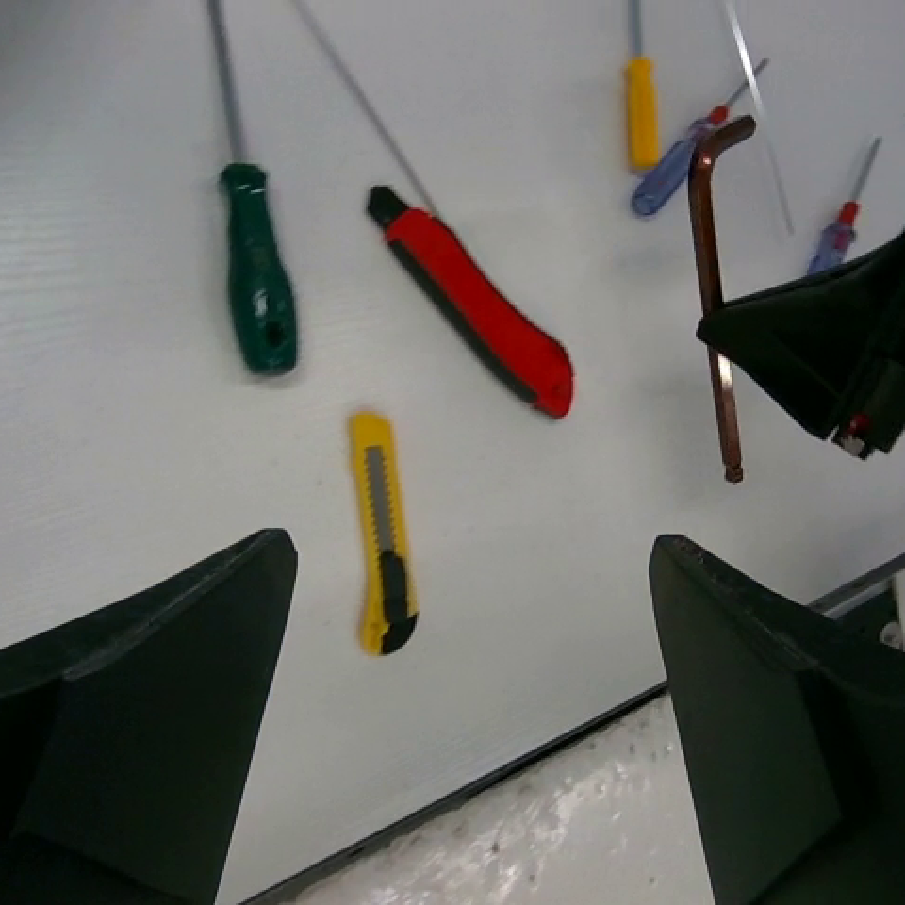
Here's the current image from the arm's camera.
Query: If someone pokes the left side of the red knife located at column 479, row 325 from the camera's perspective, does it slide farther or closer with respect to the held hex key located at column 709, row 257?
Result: closer
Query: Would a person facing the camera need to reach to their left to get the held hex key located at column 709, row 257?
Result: yes
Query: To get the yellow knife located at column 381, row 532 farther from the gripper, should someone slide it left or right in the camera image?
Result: left
